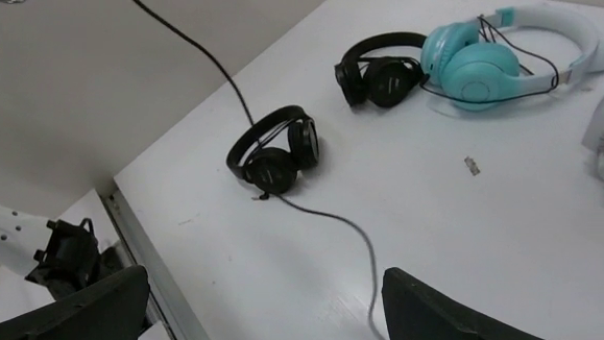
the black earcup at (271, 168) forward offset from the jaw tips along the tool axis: 34.4cm
